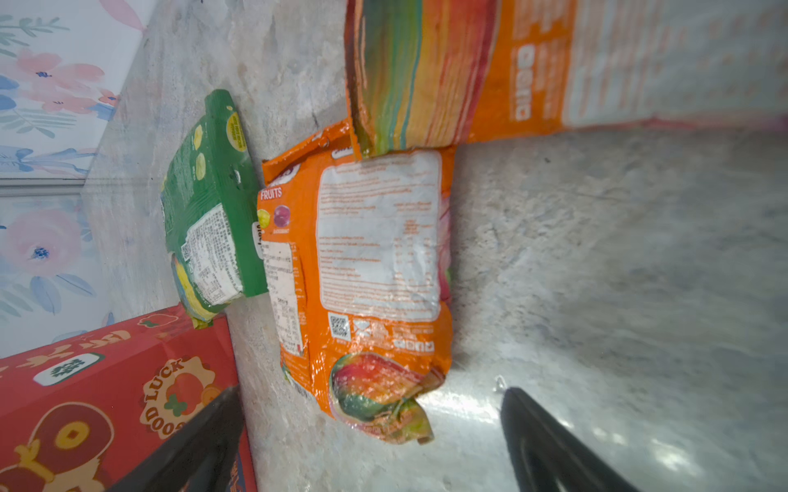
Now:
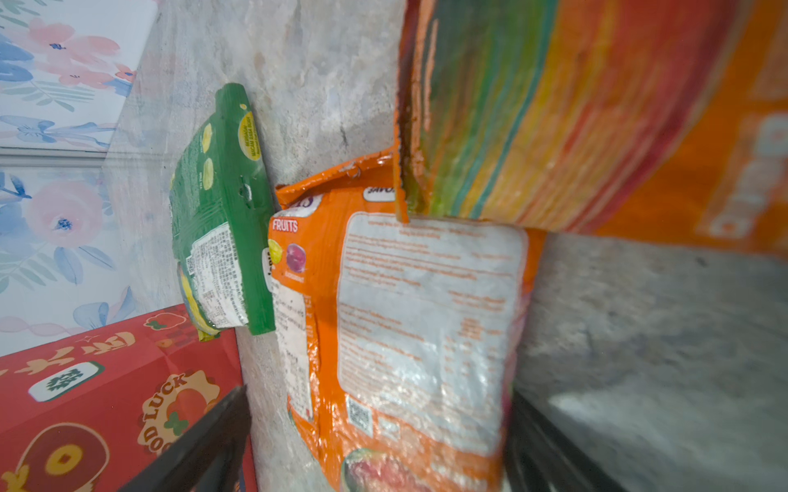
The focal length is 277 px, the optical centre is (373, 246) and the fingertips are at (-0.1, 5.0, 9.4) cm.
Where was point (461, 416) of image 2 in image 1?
[411, 294]
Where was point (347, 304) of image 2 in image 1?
[324, 236]
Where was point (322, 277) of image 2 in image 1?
[303, 223]
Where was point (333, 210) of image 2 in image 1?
[309, 171]
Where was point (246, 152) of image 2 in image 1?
[234, 145]
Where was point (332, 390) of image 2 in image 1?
[317, 314]
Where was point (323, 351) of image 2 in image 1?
[308, 284]
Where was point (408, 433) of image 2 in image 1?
[376, 324]
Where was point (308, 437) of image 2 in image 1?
[300, 373]
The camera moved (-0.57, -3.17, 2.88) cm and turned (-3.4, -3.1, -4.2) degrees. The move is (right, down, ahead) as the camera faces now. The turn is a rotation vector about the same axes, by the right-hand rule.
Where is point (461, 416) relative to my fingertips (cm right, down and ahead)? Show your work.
Match in image 1: (411, 294)
Lens distortion: small
With the camera's turn undone = (411, 294) rotated by (3.4, 3.1, 4.2) degrees = (423, 281)
Shift in y = 281 - 416 = -135 px
Pixels from centre = 281 - 246 = 35 px
Depth = (focal length * move down - pixels from centre * move ahead) / shift = (277 * (-3.17) - 35 * 2.88) / (-135) = (-878.09 - 100.8) / (-135) = -978.89 / (-135) = 7.3 cm
Right of the camera: about 2.3 cm
Down from the camera: about 4.2 cm
From the fingertips = (right, down, depth) - fingertips = (2.3, 4.2, 7.3) - (-0.1, 5.0, 9.4) = (2.4, -0.8, -2.1) cm
Would closing now pinch that exact spot? maybe
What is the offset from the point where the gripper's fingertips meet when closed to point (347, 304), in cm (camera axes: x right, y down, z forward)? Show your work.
Match in image 1: (324, 236)
Lens distortion: small
With the camera's turn undone = (324, 236) rotated by (3.4, 3.1, 4.2) degrees = (341, 217)
Shift in y = 217 - 304 = -87 px
Pixels from centre = 217 - 246 = -29 px
Depth = (focal length * move down - pixels from centre * move ahead) / shift = (277 * (-3.17) - (-29) * 2.88) / (-87) = (-878.09 - (-83.52)) / (-87) = -794.57 / (-87) = 9.1 cm
Right of the camera = (x - centre x) * depth / focal length = (347 - 373) * 9.1 / 277 = -0.9 cm
Down from the camera = (y - centre y) * depth / focal length = (304 - 246) * 9.1 / 277 = 1.9 cm
From the fingertips = (right, down, depth) - fingertips = (-0.9, 1.9, 9.1) - (-0.1, 5.0, 9.4) = (-0.8, -3.1, -0.3) cm
Would closing now pinch that exact spot? no
